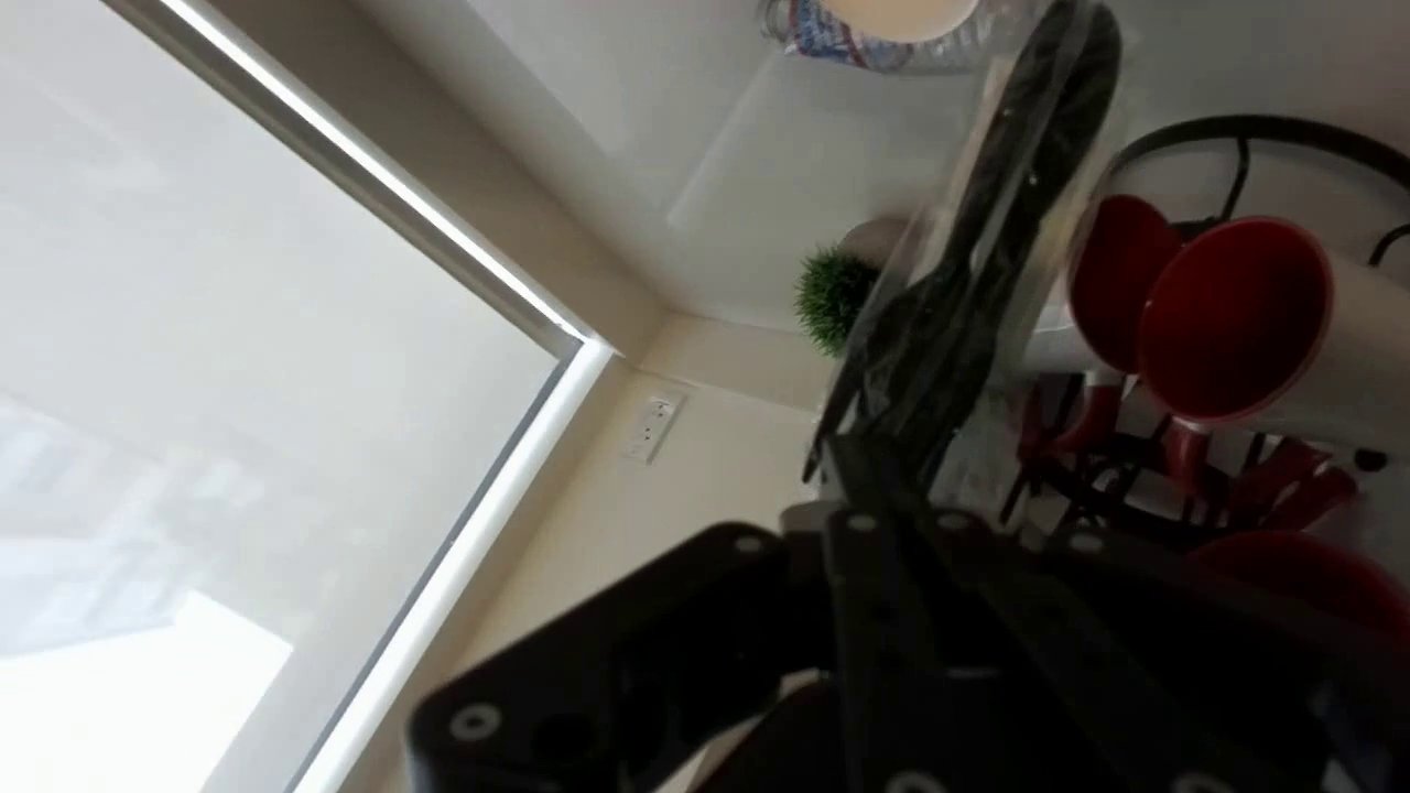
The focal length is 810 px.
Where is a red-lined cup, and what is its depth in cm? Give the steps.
Pixel: (1275, 323)
Edge pixels: (1253, 218), (1293, 435)
Apparent span = √((1293 − 1253)² + (435 − 218)²) = 221 px
Physical span ≈ 9.0 cm
Distance from the camera = focal length × physical span / apparent span = 810 × 9.0 / 221 = 33.0 cm
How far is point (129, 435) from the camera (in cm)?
87.5
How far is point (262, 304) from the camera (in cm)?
92.3
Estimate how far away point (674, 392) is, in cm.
106.8
